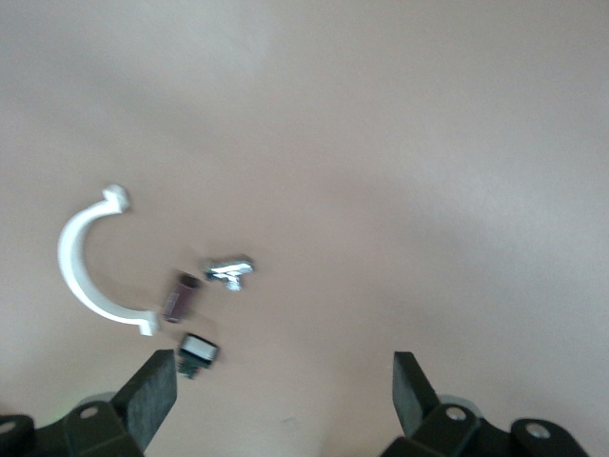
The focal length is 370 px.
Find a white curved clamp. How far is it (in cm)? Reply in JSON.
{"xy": [71, 254], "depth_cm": 46.5}
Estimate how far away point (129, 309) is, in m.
0.501
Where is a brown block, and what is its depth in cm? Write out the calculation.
Location: (179, 296)
Endpoints: (170, 321), (192, 275)
Span in the image = √((192 - 170)² + (321 - 275)²) = 51 px
Actual span ≈ 6.5 cm
Depth = focal length × actual span / span in the image = 370 × 6.5 / 51 = 47.2 cm
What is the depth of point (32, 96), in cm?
41.9
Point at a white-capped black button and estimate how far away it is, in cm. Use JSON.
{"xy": [198, 351], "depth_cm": 49.3}
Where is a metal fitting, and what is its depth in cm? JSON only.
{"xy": [230, 271], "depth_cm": 46.3}
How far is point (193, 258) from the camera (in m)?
0.477
